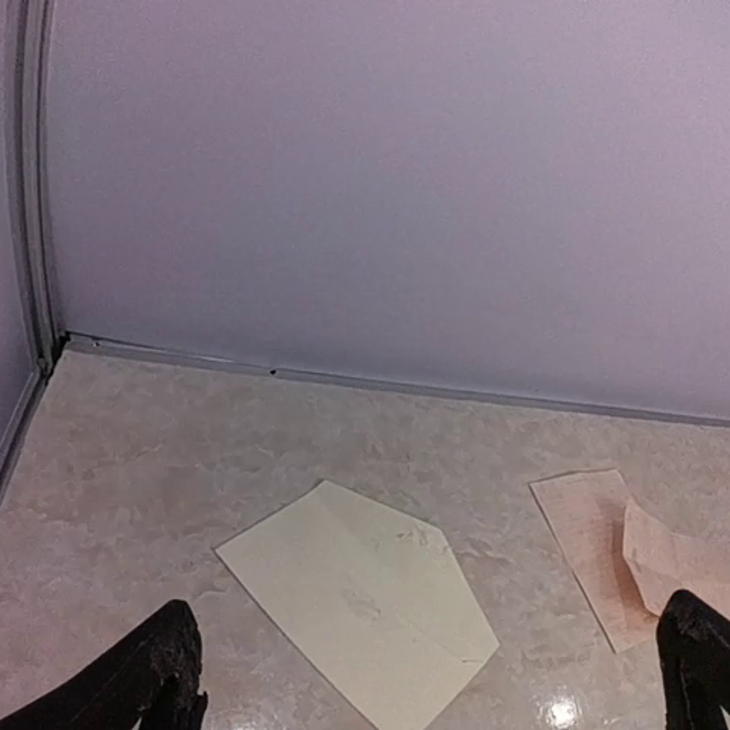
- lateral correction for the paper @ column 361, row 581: Left.
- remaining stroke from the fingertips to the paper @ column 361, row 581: 0.242 m.
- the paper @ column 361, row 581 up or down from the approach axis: Down.
